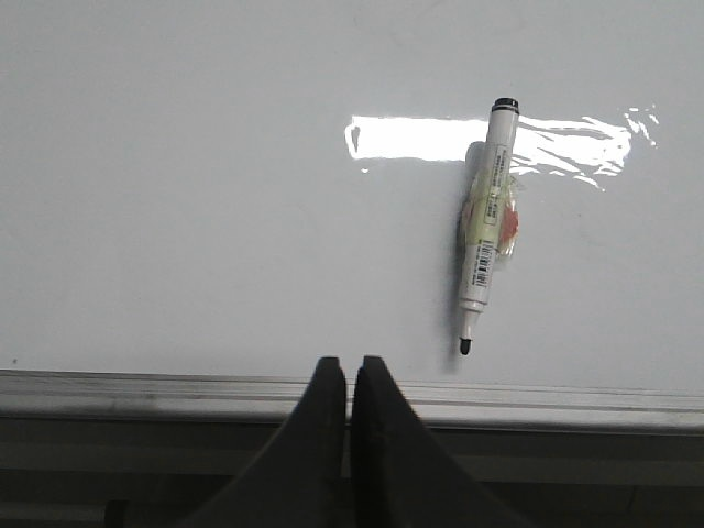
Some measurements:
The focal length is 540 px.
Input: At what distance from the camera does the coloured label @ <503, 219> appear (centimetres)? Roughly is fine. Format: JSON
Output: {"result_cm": 28}
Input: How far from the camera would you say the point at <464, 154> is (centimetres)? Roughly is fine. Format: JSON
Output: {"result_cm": 31}
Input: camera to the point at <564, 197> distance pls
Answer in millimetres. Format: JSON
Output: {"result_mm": 308}
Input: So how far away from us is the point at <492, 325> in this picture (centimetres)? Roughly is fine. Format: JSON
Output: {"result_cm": 29}
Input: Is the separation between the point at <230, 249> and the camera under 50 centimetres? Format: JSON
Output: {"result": true}
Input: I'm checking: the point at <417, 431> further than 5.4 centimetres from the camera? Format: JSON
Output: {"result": true}
